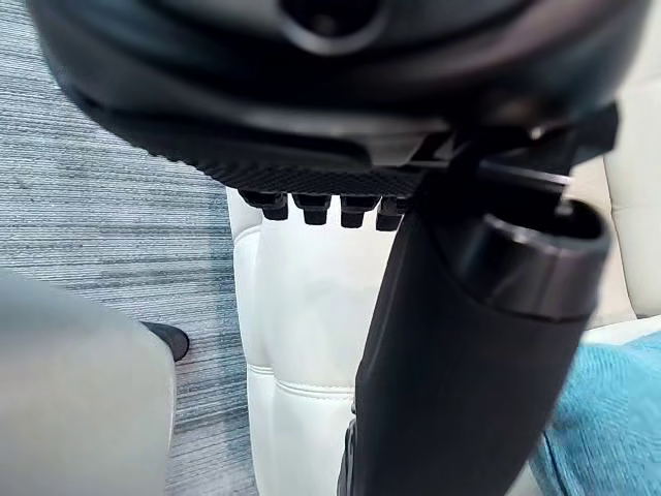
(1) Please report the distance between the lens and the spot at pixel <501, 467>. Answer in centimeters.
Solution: Maybe 5.7 centimetres.
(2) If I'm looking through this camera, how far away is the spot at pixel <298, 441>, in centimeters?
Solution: Approximately 28.1 centimetres.
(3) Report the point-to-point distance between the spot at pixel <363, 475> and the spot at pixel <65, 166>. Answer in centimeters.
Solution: About 62.8 centimetres.
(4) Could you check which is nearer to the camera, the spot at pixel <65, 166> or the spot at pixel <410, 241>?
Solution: The spot at pixel <410, 241> is the nearer one.
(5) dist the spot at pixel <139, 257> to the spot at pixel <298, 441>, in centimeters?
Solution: They're about 40.1 centimetres apart.
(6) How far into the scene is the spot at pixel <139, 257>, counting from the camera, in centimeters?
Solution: Estimated at 49.9 centimetres.
